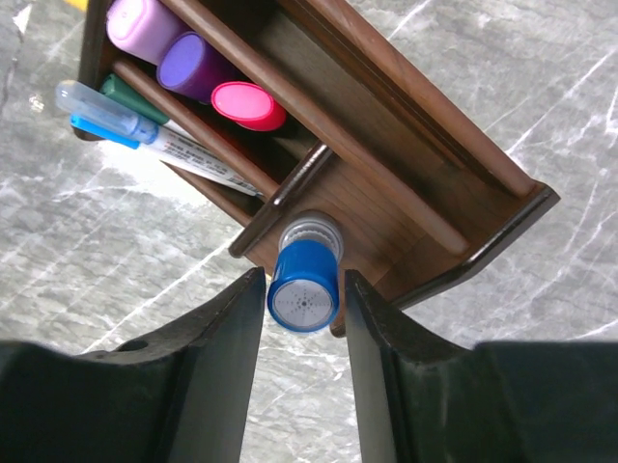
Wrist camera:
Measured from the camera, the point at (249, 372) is 12 cm away.
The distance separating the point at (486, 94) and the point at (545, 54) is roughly 4 cm.
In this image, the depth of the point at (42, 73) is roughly 27 cm.
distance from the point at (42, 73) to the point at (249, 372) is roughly 28 cm
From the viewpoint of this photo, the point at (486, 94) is 26 cm away.
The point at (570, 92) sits 26 cm from the camera.
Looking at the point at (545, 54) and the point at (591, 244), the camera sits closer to the point at (545, 54).
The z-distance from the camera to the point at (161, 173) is 29 cm.
